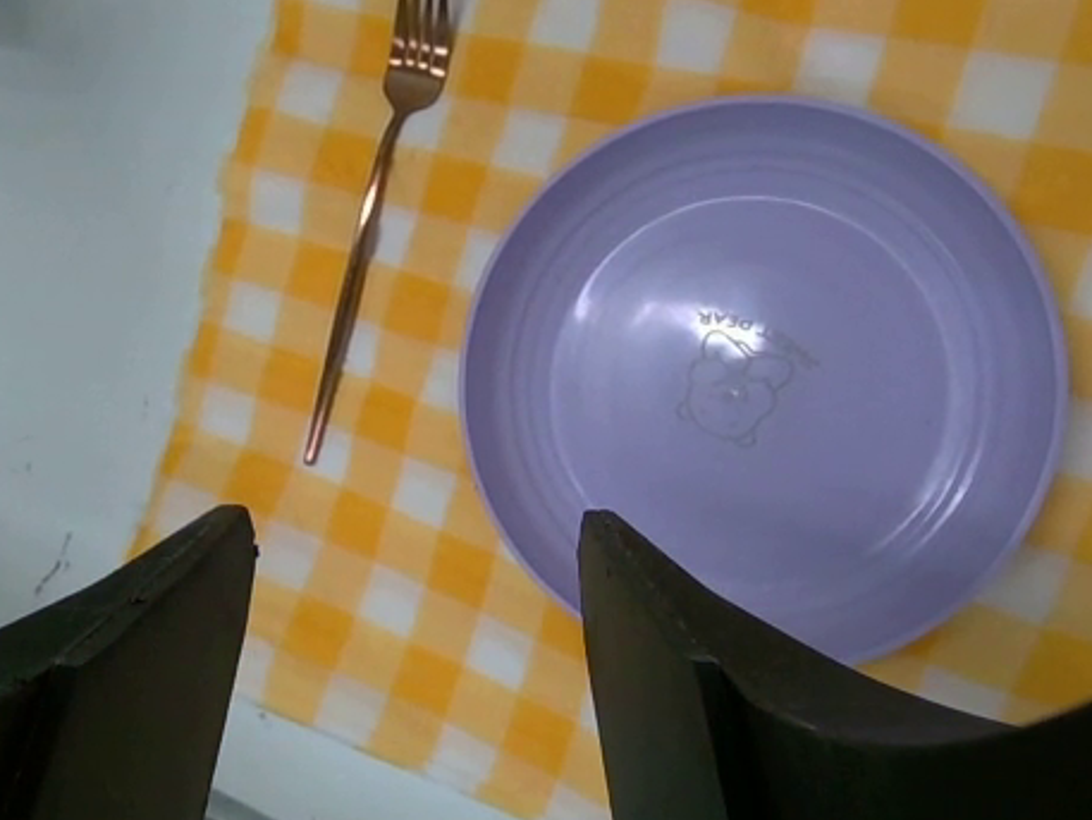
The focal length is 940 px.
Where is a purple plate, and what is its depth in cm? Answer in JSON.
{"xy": [765, 333], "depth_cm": 33.5}
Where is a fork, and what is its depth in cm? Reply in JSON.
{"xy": [424, 32], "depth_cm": 38.4}
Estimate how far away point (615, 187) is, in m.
0.35
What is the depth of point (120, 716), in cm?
9.2
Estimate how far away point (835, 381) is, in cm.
32.5
